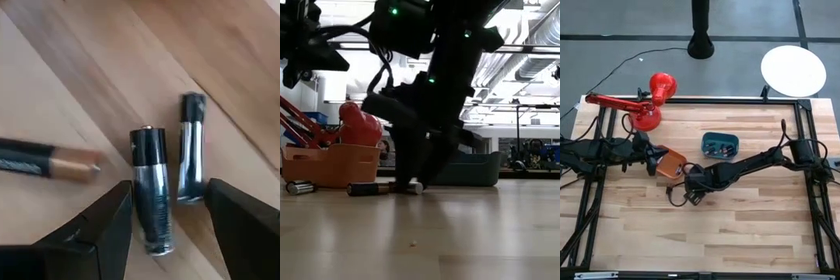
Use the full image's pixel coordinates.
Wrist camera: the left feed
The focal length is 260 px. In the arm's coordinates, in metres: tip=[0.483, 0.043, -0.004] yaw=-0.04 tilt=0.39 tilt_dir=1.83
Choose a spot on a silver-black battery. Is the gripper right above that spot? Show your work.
Silver-black battery: at (152, 190)
Spot straight below the gripper: (175, 191)
Error right in the image ≈ -0.008 m
Error up in the image ≈ 0.002 m
Image right, in the arm's axes = (cos(yaw), sin(yaw)) = (cos(-0.04), sin(-0.04)) = (0.999, -0.040)
Image up, in the arm's axes = (-sin(yaw), cos(yaw)) = (0.040, 0.999)
Move = error right · image right + error up · image up = -0.008 · (0.999, -0.040) + 0.002 · (0.040, 0.999) = (-0.008, 0.002) m
Target = tip + move = (0.483, 0.043) + (-0.008, 0.002) = (0.475, 0.045) m
Length of the move = √((-0.008)² + 0.002²) = 0.008 m
Lined up (within 0.02 m)? 0.008 < 0.02, so yes
